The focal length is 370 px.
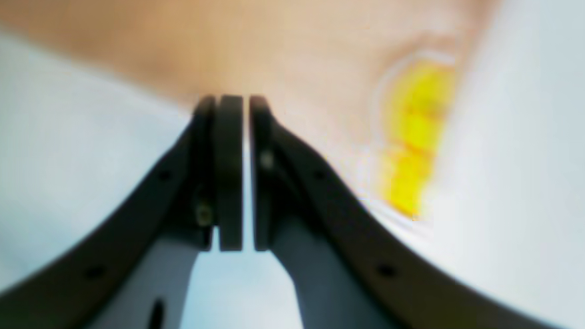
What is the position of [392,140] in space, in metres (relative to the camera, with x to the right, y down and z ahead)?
(0.053, -0.014, 0.209)

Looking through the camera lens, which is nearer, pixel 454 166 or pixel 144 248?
pixel 144 248

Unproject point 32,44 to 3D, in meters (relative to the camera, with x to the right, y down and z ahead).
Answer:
(-0.154, -0.071, 0.193)

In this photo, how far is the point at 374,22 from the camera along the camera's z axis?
206 mm

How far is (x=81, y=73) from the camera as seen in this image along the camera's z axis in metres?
0.196

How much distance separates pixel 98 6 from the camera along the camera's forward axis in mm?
195

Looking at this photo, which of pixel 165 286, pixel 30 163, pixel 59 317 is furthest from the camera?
pixel 30 163

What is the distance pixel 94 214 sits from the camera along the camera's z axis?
0.650ft

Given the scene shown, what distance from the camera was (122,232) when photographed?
0.064 m

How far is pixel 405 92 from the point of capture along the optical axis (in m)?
0.209

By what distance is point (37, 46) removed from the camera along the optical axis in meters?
0.193

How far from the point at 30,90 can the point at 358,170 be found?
19.5 cm

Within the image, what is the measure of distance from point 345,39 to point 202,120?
133mm

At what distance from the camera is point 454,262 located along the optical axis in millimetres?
212

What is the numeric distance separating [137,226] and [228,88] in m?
0.147

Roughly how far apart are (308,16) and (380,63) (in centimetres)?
4.8

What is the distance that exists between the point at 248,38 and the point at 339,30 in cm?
5.1

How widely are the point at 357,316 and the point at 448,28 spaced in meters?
0.192

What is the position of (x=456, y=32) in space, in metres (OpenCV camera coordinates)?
(0.088, -0.073, 0.209)

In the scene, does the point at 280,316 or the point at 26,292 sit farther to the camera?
the point at 280,316

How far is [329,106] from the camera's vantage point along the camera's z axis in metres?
0.206

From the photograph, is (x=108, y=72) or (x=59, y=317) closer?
(x=59, y=317)

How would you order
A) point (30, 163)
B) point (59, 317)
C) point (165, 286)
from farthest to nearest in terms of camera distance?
point (30, 163)
point (165, 286)
point (59, 317)
